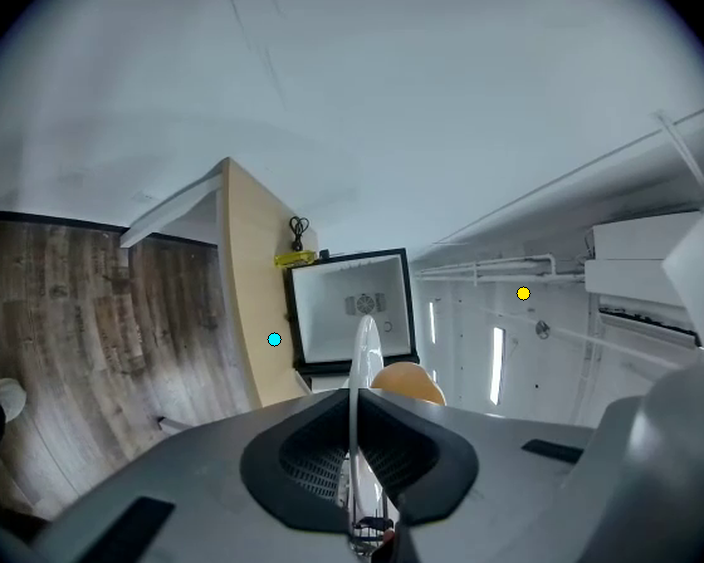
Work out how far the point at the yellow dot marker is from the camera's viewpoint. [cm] 226.6 centimeters
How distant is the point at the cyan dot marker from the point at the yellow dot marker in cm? 327.2 centimeters
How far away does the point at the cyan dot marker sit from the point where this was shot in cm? 57.0 centimeters
